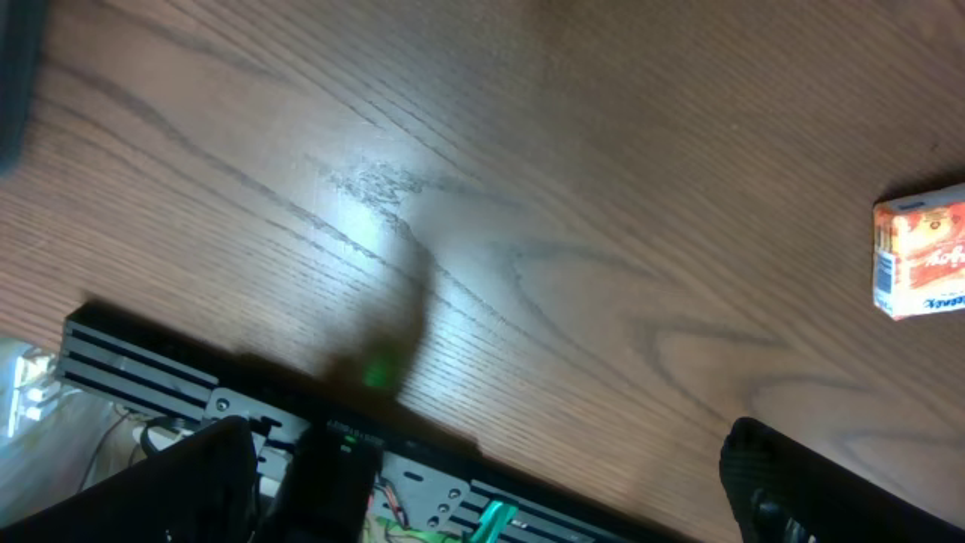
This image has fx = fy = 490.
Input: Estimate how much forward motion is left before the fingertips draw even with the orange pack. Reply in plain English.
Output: About 7.5 in.
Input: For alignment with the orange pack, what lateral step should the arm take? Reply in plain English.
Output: 9.8 in to the right, roughly.
